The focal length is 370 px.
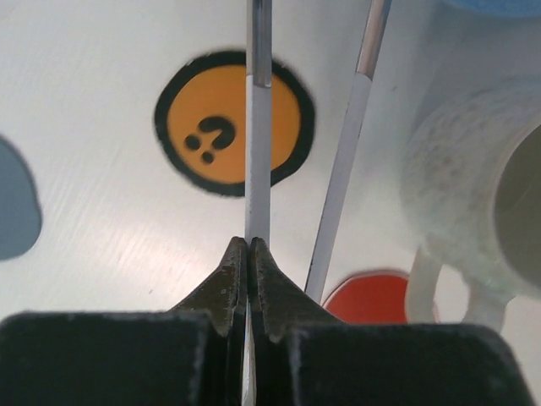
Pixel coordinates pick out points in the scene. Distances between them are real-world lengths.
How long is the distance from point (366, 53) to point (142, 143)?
137 millimetres

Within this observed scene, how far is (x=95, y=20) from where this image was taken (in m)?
0.197

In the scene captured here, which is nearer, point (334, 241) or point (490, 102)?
point (490, 102)

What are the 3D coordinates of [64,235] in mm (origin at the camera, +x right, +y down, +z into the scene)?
(-130, 21, 223)

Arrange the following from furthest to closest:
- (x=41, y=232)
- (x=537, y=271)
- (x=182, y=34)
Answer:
(x=41, y=232) → (x=182, y=34) → (x=537, y=271)

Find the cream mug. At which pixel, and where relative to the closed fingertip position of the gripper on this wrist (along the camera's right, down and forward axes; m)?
[518,187], offset (0.142, -0.025, 0.052)

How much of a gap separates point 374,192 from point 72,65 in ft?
0.622

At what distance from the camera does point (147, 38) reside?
0.199 m

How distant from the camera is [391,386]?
0.031 m

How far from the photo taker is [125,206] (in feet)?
0.721

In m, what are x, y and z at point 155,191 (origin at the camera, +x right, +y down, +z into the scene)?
(-0.070, -0.007, 0.218)

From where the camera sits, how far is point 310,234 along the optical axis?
0.224 meters

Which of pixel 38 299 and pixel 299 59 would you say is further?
pixel 38 299

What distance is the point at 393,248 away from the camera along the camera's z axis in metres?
0.227

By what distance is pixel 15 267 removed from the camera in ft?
0.748

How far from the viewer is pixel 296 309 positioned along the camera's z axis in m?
0.080

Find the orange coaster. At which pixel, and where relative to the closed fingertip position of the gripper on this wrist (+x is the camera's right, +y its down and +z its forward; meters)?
(285, 118), offset (0.017, -0.065, 0.059)

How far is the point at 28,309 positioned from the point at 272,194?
18.1cm

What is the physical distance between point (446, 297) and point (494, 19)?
16.2 centimetres

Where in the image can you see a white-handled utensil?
(257,152)
